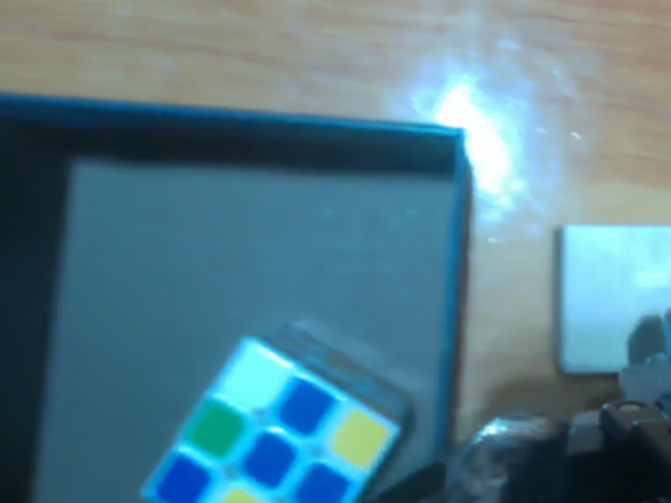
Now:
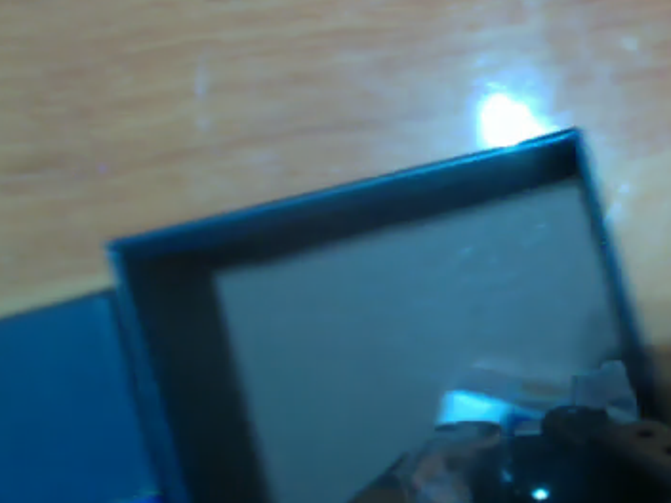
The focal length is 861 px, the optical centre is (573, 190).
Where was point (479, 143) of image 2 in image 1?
[374, 113]
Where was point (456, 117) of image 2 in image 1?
[365, 83]
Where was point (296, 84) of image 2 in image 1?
[222, 5]
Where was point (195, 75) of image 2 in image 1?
out of view
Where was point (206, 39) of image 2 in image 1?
out of view
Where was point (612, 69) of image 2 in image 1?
[529, 86]
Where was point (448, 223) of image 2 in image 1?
[325, 182]
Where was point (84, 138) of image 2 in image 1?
out of view
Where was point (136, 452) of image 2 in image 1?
out of view
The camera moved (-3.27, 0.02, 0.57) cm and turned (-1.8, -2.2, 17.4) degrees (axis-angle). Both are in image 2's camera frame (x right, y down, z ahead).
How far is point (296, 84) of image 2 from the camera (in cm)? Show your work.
Same point in image 1: (222, 5)
Lens distortion: small
Without the rotation = (222, 5) rotated by (1.8, 2.2, -17.4) degrees = (215, 88)
Shift in x = 215 − 296 = -81 px
Pixels from centre = 215 − 573 = -358 px
Depth = (focal length × move right − pixels from centre × move ahead) / shift = (861 × (-3.27) − (-358) × 0.57) / (-81) = (-2815.47 − (-204.06)) / (-81) = -2611.41 / (-81) = 32.2 cm
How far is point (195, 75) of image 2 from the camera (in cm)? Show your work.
Same point in image 1: out of view, so can't triangulate
Estimated depth ≈ 33.1 cm
